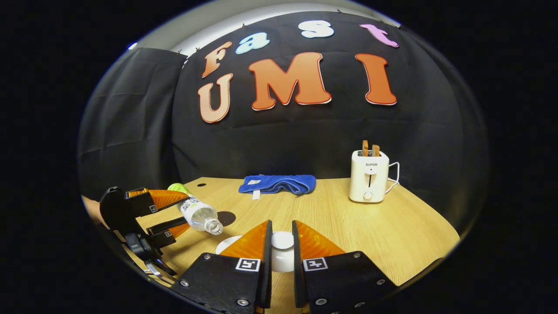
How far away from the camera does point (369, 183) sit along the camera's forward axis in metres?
0.320

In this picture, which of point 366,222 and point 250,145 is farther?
point 250,145

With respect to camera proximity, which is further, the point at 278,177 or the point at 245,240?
the point at 278,177

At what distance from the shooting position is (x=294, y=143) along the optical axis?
581mm

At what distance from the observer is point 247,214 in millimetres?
391

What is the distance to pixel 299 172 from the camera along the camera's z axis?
0.619 meters

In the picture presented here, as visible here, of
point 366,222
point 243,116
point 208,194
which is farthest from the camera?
point 243,116

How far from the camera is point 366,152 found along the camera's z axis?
37.3cm

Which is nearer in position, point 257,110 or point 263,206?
point 263,206

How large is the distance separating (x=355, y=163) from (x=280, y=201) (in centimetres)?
28.4

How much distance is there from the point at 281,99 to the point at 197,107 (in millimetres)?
565

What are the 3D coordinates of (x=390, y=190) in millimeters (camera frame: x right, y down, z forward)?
(402, 122, 374)

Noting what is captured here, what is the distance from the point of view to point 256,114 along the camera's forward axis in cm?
59.5

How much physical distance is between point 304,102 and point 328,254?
1.816 ft

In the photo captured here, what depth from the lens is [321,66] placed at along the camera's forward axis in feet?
1.397

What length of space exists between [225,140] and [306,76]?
530 mm

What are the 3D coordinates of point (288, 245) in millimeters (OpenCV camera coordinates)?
(8, 83, 98)

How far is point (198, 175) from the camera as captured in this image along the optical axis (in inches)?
32.40

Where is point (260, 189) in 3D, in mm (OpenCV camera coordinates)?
(-79, 134, 557)

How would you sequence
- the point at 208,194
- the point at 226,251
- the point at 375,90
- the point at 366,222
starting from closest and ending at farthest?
the point at 226,251 → the point at 366,222 → the point at 375,90 → the point at 208,194

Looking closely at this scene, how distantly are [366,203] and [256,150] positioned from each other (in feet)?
1.727

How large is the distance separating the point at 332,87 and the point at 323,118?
0.158m

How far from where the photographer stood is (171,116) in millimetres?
781
